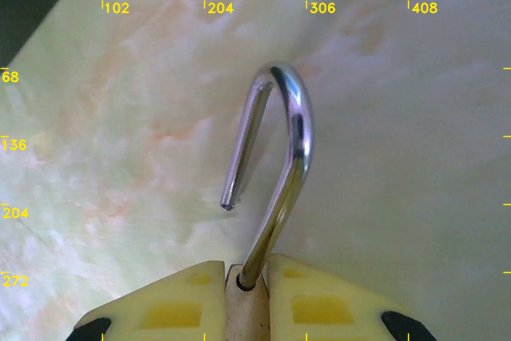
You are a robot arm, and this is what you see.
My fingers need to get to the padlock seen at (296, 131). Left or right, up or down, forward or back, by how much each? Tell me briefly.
It's 0.9 cm right, 4.3 cm up and 0.6 cm back.
